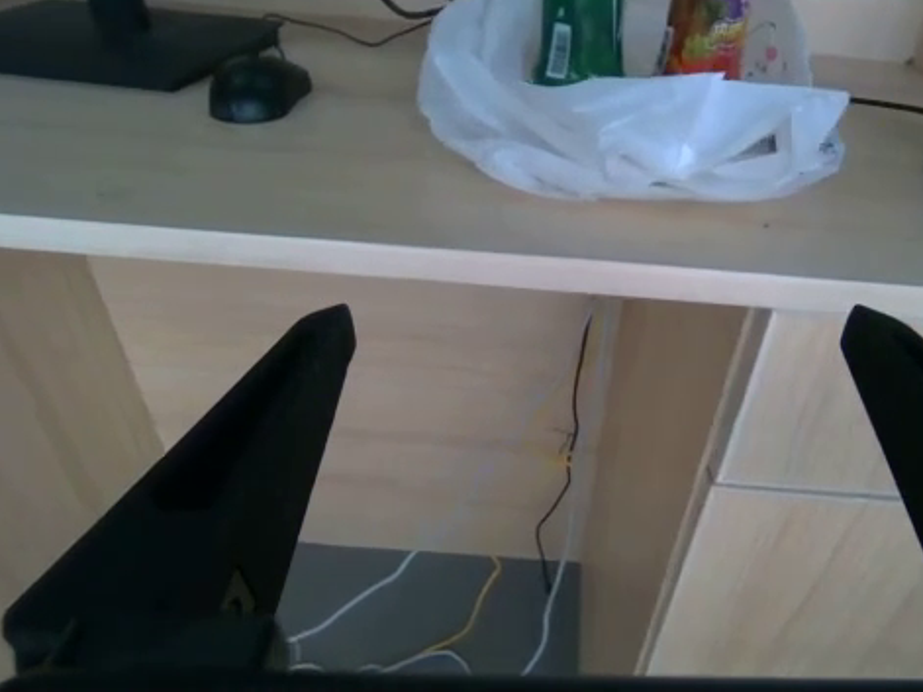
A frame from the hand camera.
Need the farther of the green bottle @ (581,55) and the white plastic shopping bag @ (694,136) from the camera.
the green bottle
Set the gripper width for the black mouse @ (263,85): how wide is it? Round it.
7 centimeters
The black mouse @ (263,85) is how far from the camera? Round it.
42 centimeters
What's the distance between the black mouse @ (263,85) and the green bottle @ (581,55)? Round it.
21 centimeters
